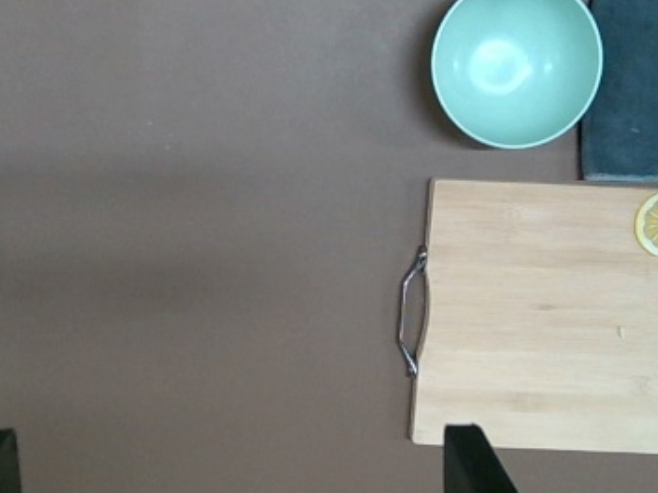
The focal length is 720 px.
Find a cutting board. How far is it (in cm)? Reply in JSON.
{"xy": [556, 341], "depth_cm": 62.1}
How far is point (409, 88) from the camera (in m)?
0.60
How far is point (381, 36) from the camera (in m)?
0.60
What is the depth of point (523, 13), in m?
0.57
